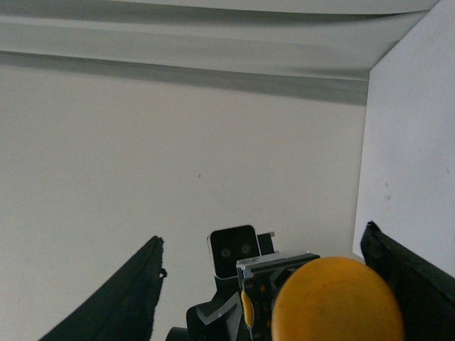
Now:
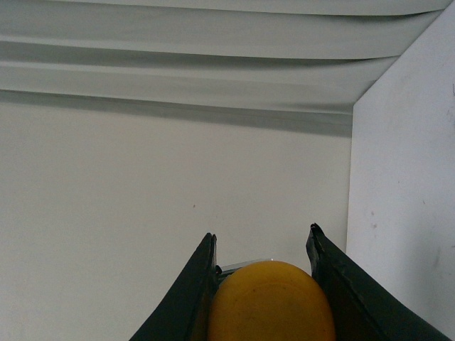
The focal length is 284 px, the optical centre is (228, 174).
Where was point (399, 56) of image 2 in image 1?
[428, 11]
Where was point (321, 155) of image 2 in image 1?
[333, 125]
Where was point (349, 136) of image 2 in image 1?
[364, 105]
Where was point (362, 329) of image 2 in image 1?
on the gripper
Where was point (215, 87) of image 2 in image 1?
[223, 48]
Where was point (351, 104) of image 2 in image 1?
[368, 68]
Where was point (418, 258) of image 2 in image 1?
[436, 230]
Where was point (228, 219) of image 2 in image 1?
[234, 190]
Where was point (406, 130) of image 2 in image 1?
[431, 94]
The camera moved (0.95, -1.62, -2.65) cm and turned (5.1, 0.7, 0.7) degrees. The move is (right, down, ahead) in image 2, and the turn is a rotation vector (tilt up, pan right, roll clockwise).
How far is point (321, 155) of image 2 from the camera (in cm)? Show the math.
Same point in image 1: (333, 125)
Lens distortion: small
Without the rotation = (333, 125) rotated by (-5.1, -0.7, -0.7) degrees = (327, 150)
Shift in x = 327 − 321 = 6 px, too small to triangulate
Depth by eye ≈ 78.4 cm
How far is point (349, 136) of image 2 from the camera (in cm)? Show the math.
Same point in image 1: (364, 105)
Lens distortion: small
Without the rotation = (364, 105) rotated by (-5.1, -0.7, -0.7) degrees = (357, 130)
Shift in x = 357 − 349 = 8 px, too small to triangulate
Depth by eye ≈ 78.3 cm
